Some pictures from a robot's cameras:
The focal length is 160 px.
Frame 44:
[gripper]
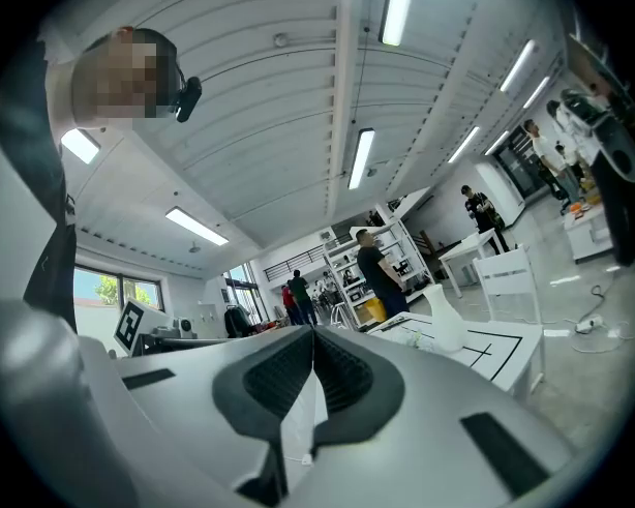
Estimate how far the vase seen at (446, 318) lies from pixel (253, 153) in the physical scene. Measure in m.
2.18
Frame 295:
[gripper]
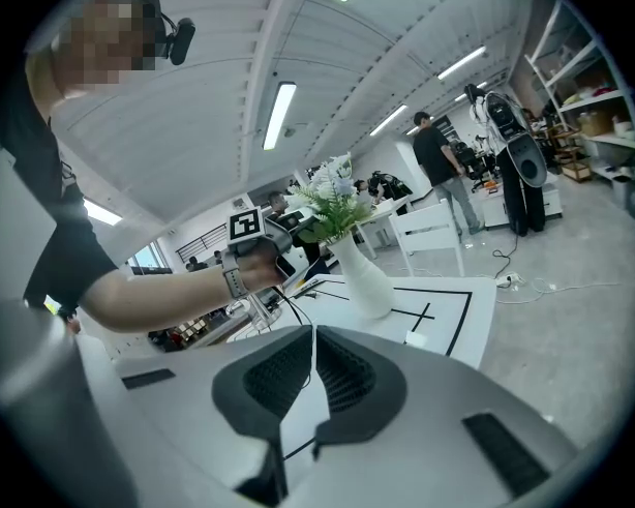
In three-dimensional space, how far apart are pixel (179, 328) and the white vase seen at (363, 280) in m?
4.18
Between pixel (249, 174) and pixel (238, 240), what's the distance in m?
3.79
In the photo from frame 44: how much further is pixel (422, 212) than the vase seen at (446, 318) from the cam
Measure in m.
4.76
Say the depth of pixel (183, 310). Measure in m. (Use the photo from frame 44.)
2.34
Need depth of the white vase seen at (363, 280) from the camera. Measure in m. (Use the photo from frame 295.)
0.31
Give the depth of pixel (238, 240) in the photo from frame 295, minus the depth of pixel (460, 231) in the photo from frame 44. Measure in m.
-3.72
